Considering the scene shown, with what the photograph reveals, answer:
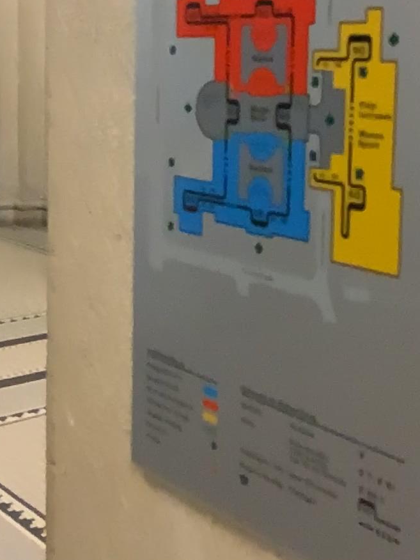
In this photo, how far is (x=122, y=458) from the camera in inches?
45.7

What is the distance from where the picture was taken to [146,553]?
1.15 metres

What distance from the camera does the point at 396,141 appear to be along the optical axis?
767mm

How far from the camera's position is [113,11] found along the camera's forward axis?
107cm

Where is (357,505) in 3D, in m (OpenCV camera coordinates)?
(0.12, 0.18, 0.86)

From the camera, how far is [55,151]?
122 centimetres

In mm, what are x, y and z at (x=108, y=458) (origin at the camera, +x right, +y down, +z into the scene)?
(-114, 200, 1189)

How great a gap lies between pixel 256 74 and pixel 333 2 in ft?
0.36

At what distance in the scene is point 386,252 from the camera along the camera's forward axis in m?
0.79

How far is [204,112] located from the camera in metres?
0.95

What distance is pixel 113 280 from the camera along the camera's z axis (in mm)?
1131

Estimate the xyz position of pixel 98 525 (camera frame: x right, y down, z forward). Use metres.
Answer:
(-0.13, 0.28, 1.23)

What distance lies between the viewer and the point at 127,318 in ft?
3.63
